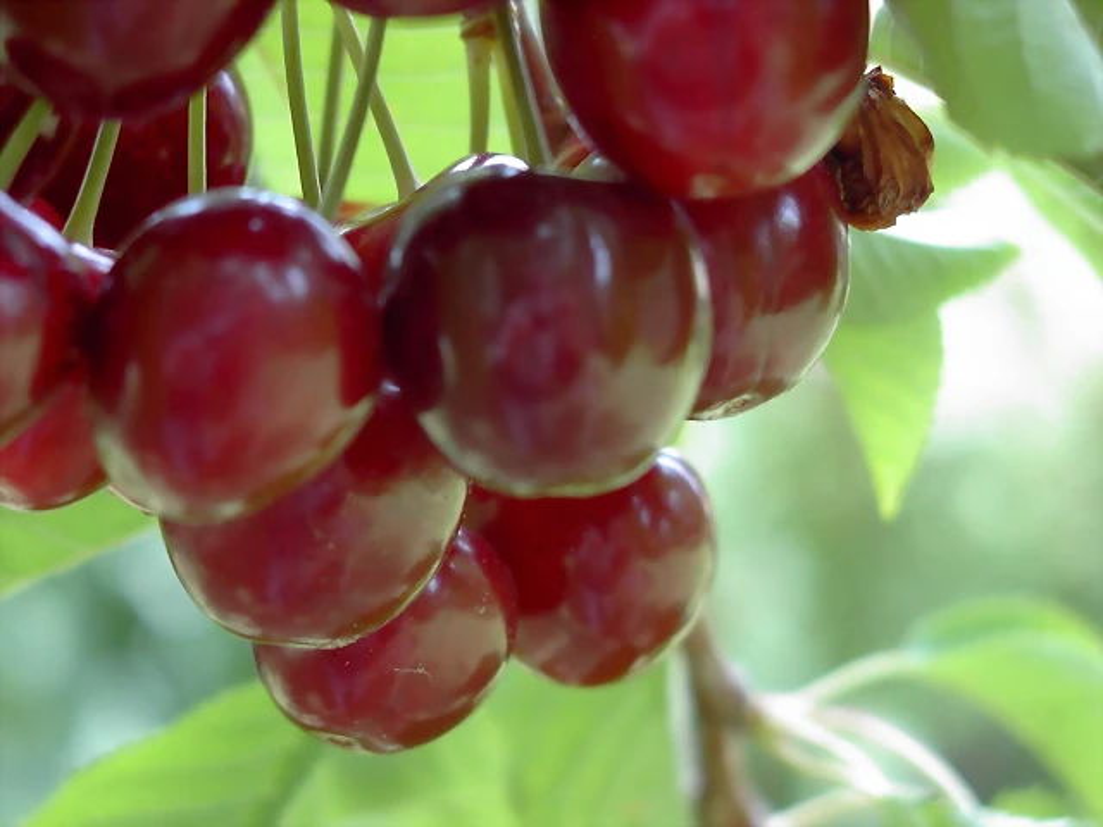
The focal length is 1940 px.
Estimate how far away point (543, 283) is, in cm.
12.9
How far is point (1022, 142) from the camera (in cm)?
13.2
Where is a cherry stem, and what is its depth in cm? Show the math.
Location: (355, 119)
Edges: (328, 217), (383, 18)
Span in pixels = √((383 - 328)² + (217 - 18)²) = 206 px
Real span ≈ 1.5 cm
Depth = focal length · real span / span in pixels = 1940 · 1.5 / 206 = 14.1 cm
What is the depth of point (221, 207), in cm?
13.1
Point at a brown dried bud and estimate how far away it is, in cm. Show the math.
Location: (883, 159)
Edges: (878, 228), (886, 74)
Span in pixels = √((886 - 878)² + (228 - 74)²) = 154 px
Real span ≈ 1.2 cm
Depth = focal length · real span / span in pixels = 1940 · 1.2 / 154 = 15.1 cm
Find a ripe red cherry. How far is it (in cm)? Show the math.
Location: (230, 355)
Edges: (171, 517), (288, 200)
Span in pixels = √((288 - 171)² + (517 - 200)²) = 338 px
Real span ≈ 2.2 cm
Depth = focal length · real span / span in pixels = 1940 · 2.2 / 338 = 12.6 cm
